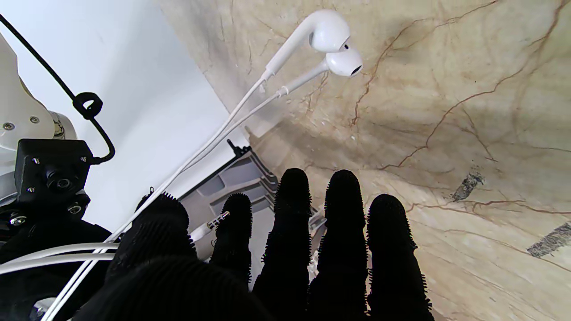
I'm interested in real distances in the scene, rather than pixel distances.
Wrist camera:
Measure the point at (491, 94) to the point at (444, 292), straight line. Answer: I'd say 320 mm.
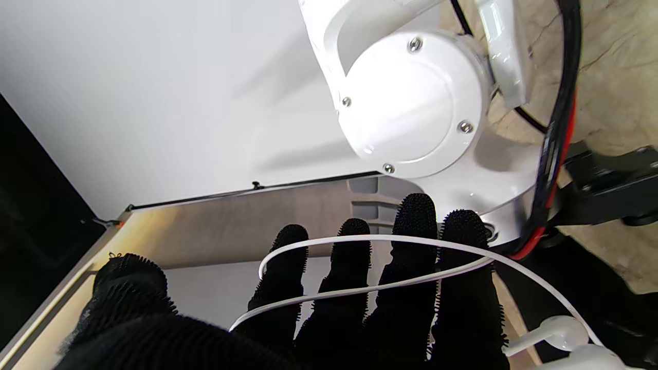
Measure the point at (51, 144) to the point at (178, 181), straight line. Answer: I'd say 811 mm.
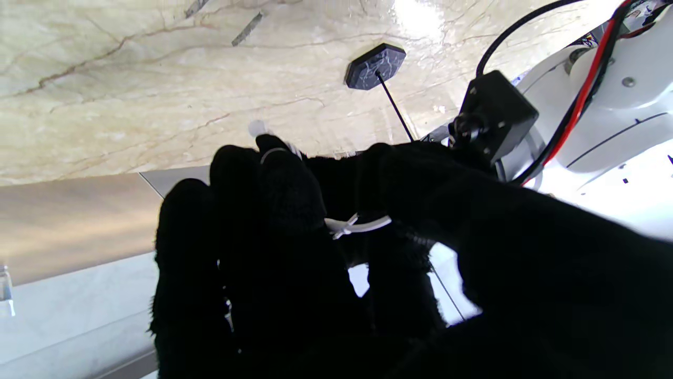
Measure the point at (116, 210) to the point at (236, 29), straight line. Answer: I'd say 372 mm.
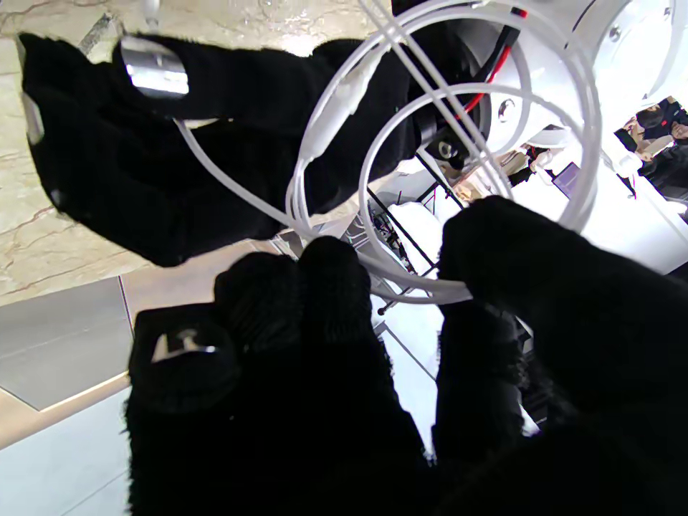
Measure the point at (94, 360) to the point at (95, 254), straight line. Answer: I'd say 139 mm.
